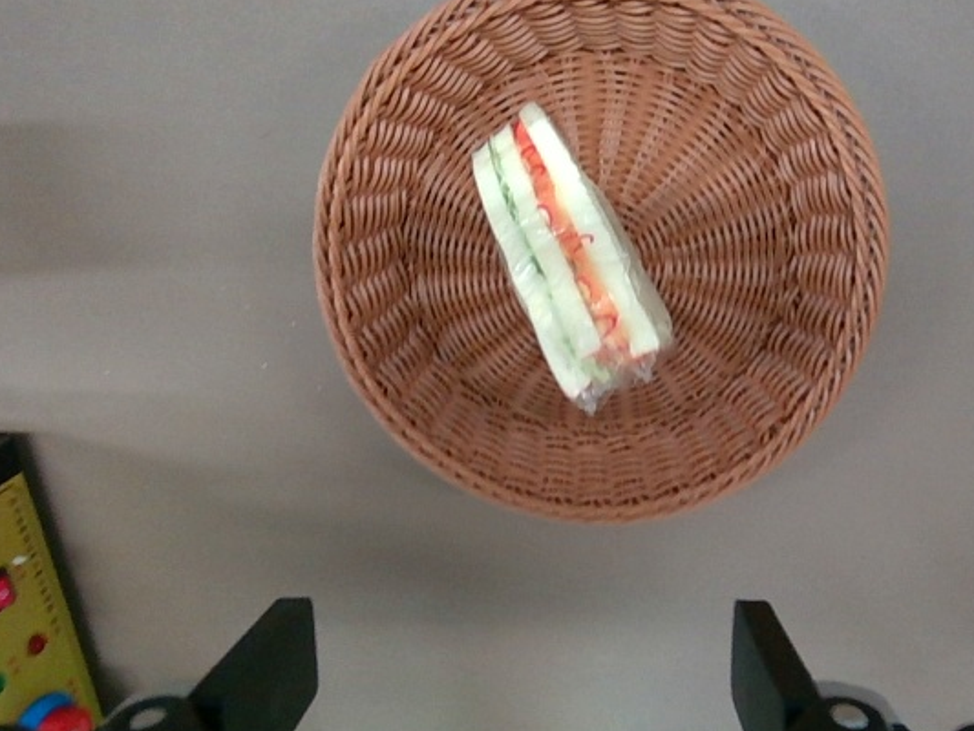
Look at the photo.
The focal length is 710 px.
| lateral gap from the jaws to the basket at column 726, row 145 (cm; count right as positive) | +9.0 |
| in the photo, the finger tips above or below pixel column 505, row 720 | above |
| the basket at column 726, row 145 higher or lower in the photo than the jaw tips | higher |
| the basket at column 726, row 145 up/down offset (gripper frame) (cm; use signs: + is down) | -14.1 |
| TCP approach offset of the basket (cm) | 23.7 |
